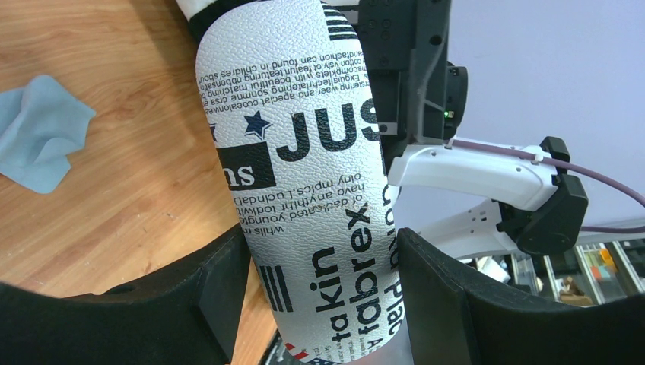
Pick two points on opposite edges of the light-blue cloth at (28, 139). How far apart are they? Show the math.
True size ≈ 9.5 cm
Edges: (6, 177), (62, 86)
Apparent size = √((62 - 6)² + (177 - 86)²) = 107 px
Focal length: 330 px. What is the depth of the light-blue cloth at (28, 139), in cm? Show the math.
Distance = focal length · true size / apparent size = 330 · 9.5 / 107 = 29.3 cm
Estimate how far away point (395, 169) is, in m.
0.361
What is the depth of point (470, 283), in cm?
8.0
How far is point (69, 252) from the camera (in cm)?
30.0
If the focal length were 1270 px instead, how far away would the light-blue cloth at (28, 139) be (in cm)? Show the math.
Distance = focal length · true size / apparent size = 1270 · 9.5 / 107 = 112.8 cm
